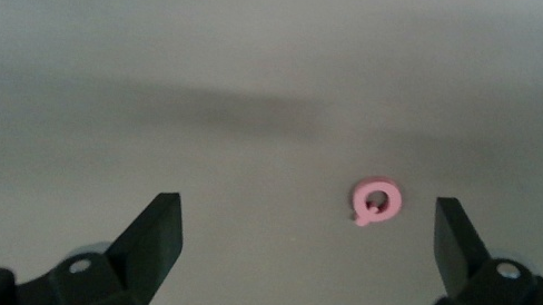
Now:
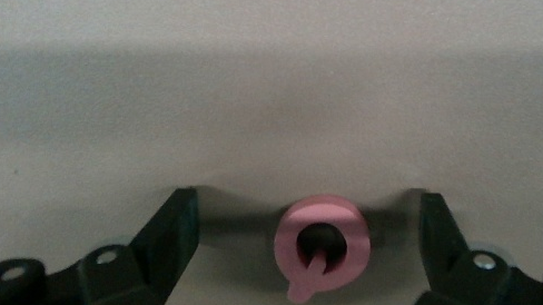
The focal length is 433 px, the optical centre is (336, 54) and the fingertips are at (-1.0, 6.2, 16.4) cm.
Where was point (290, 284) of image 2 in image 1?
[360, 216]
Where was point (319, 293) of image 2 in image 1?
[373, 222]
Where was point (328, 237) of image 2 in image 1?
[379, 196]
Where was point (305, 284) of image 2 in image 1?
[367, 217]
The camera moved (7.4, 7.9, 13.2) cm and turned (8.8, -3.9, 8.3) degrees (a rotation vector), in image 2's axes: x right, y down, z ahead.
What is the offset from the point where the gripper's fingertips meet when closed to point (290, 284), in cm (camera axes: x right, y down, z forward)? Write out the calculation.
Same point in image 1: (360, 216)
Lens distortion: small
With the camera's turn undone = (360, 216) rotated by (-8.8, 3.9, -8.3) degrees = (423, 291)
Shift in x = 423 − 290 = 133 px
Pixels from centre = 423 − 336 = 87 px
Depth = (focal length × move right − pixels from centre × move ahead) ÷ shift = (433 × 7.4 − 87 × 13.2) ÷ 133 = (3204.2 − 1148.4) ÷ 133 = 2055.8 ÷ 133 = 15.5 cm
Right of the camera = (x − centre x) × depth ÷ focal length = (290 − 336) × 15.5 ÷ 433 = -1.6 cm
Down from the camera = (y − centre y) × depth ÷ focal length = (284 − 54) × 15.5 ÷ 433 = 8.2 cm
Offset = (right, down, depth) − fingertips = (-1.6, 8.2, 15.5) − (-1.0, 6.2, 16.4) = (-0.6, 2.0, -0.9) cm
Between the fingers? no
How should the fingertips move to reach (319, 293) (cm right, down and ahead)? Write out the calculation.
Same point in image 1: (373, 222)
Lens distortion: small
With the camera's turn undone = (373, 222) rotated by (-8.8, 3.9, -8.3) degrees = (438, 296)
Shift in x = 438 − 319 = 119 px
Pixels from centre = 438 − 336 = 102 px
Depth = (focal length × move right − pixels from centre × move ahead) ÷ shift = (433 × 7.4 − 102 × 13.2) ÷ 119 = (3204.2 − 1346.4) ÷ 119 = 1857.8 ÷ 119 = 15.6 cm
Right of the camera = (x − centre x) × depth ÷ focal length = (319 − 336) × 15.6 ÷ 433 = -0.6 cm
Down from the camera = (y − centre y) × depth ÷ focal length = (293 − 54) × 15.6 ÷ 433 = 8.6 cm
Offset = (right, down, depth) − fingertips = (-0.6, 8.6, 15.6) − (-1.0, 6.2, 16.4) = (0.4, 2.4, -0.8) cm
Between the fingers? no
